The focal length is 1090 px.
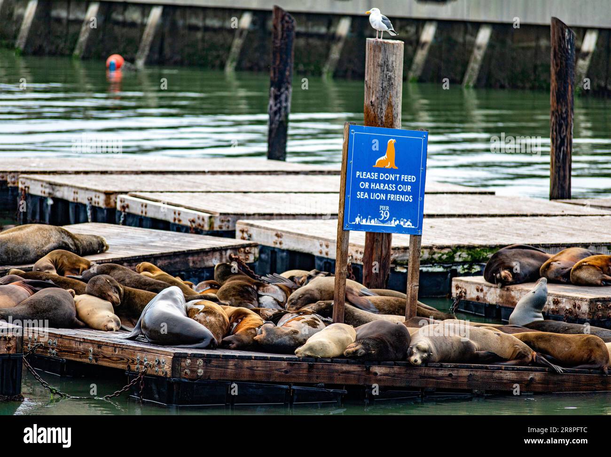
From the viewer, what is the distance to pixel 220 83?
1529 inches

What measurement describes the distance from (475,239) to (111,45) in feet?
118

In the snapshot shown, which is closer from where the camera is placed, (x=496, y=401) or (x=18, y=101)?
(x=496, y=401)

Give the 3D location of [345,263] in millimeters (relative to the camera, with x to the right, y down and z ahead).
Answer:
(298, 260, 8109)

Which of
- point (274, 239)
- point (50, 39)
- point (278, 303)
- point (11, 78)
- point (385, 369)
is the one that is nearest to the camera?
point (385, 369)

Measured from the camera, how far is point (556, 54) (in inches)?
627

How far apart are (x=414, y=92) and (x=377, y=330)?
3046 centimetres

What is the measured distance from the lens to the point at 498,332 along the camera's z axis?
7809 millimetres

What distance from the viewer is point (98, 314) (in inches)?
310

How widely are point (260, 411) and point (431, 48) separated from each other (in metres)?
33.3

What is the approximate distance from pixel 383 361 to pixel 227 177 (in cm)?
874

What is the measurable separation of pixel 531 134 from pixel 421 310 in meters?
19.6

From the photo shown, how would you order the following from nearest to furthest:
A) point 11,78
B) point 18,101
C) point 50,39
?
point 18,101 < point 11,78 < point 50,39

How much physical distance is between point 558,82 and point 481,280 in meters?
6.41

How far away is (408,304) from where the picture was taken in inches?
322

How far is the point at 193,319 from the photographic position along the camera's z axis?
7461 mm

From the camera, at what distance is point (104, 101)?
31.6 meters

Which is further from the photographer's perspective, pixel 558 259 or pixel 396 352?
pixel 558 259

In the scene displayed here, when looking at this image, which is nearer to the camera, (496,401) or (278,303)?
(496,401)

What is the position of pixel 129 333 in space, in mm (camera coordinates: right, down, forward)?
(-1205, 721, 7504)

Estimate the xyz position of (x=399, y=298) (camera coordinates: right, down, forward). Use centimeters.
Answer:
(76, 57, 888)

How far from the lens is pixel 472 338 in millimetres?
7656

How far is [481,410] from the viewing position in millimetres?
7203
